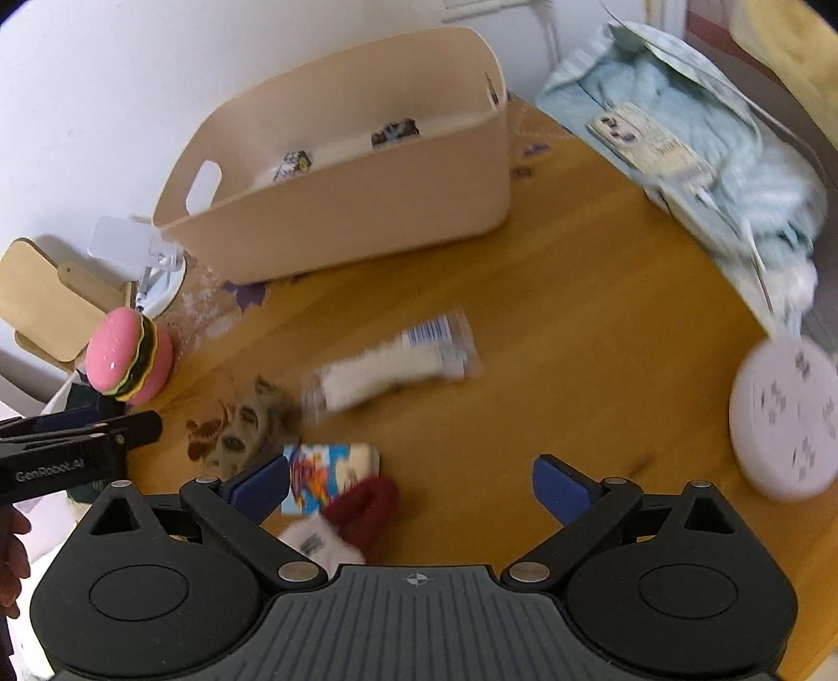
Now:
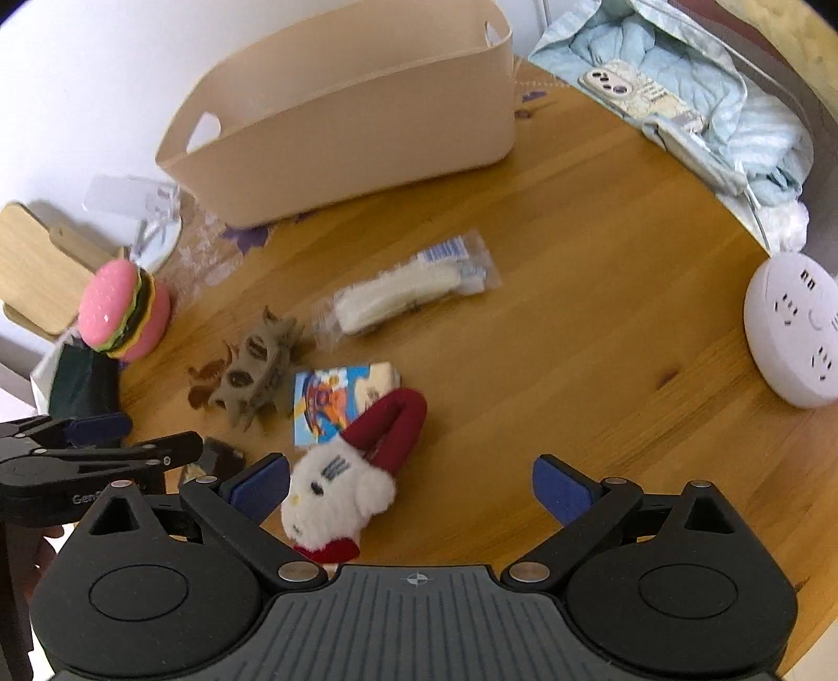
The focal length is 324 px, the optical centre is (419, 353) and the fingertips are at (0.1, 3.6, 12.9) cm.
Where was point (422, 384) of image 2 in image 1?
[402, 464]
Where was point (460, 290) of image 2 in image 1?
[440, 376]
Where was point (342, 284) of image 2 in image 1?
[329, 358]
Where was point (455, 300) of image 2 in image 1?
[437, 383]
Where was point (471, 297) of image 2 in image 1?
[452, 381]
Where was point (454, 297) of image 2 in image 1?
[436, 381]
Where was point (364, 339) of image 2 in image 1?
[348, 416]
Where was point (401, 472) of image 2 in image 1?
[371, 550]
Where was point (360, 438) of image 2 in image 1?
[340, 513]
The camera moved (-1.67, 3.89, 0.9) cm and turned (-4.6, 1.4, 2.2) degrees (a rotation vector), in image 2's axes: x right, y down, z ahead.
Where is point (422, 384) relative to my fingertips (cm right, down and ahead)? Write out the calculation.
Match in image 1: (402, 464)
Lens distortion: too large to triangulate
Depth by eye ≈ 21.0 cm
Right of the camera = (x − centre x) × depth / focal length = (422 − 419) × 21.0 / 324 = 0.2 cm
Down from the camera = (y − centre y) × depth / focal length = (384 − 353) × 21.0 / 324 = 2.0 cm
From the fingertips = (right, down, depth) − fingertips = (0.2, 2.0, 21.0) − (0.1, 3.6, 12.9) = (0.1, -1.6, 8.1) cm
Is that point where the fingertips would close? no
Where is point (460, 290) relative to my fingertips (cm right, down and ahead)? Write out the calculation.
Match in image 1: (440, 376)
Lens distortion: small
Corrected for the turn = (440, 376) rotated by (4.6, -1.4, -2.2) degrees = (432, 349)
Disparity in y = 349 − 290 = 59 px
Pixels from centre = 349 − 353 = -4 px
Depth = (focal length × move down − pixels from centre × move ahead) / disparity = (324 × 3.89 − (-4) × 0.9) / 59 = (1260.36 − (-3.6)) / 59 = 1263.96 / 59 = 21.4 cm
Right of the camera = (x − centre x) × depth / focal length = (460 − 419) × 21.4 / 324 = 2.7 cm
Down from the camera = (y − centre y) × depth / focal length = (290 − 353) × 21.4 / 324 = -4.2 cm
From the fingertips = (right, down, depth) − fingertips = (2.7, -4.2, 21.4) − (0.1, 3.6, 12.9) = (2.6, -7.8, 8.5) cm
Is that point where the fingertips would close? no
